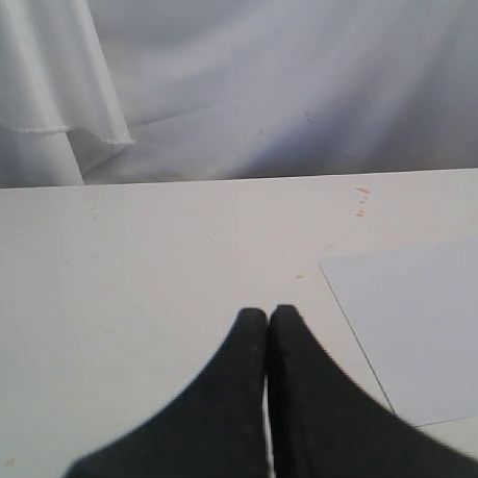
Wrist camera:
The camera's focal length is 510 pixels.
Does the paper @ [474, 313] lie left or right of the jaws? Right
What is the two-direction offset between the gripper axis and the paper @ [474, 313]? 17.6 cm right, 15.0 cm down
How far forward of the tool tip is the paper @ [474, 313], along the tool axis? 28.2 cm
